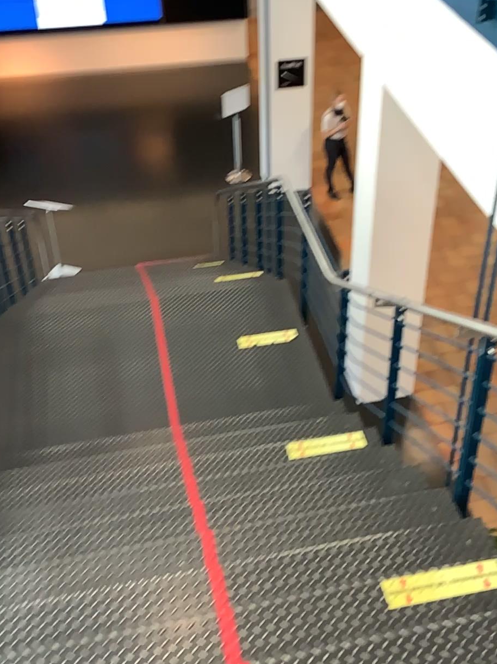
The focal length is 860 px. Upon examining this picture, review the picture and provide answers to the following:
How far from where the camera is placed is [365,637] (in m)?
2.58

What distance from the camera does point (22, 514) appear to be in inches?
156

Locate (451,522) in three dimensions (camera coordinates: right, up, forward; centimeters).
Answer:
(77, -73, 333)

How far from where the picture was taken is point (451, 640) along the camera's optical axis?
8.23 ft

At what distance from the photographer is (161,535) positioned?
3.58m

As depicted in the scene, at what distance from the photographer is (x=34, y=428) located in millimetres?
5060

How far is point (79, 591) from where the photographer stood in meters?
3.16

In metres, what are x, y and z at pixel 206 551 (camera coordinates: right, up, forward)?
(-0.12, -0.63, 2.55)

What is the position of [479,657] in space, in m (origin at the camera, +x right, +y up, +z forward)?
(0.64, -0.89, 2.42)

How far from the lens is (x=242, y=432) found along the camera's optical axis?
493 centimetres

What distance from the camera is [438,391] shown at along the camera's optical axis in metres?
4.07

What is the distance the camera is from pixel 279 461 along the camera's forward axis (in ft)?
14.1

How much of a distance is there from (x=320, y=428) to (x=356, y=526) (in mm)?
1412
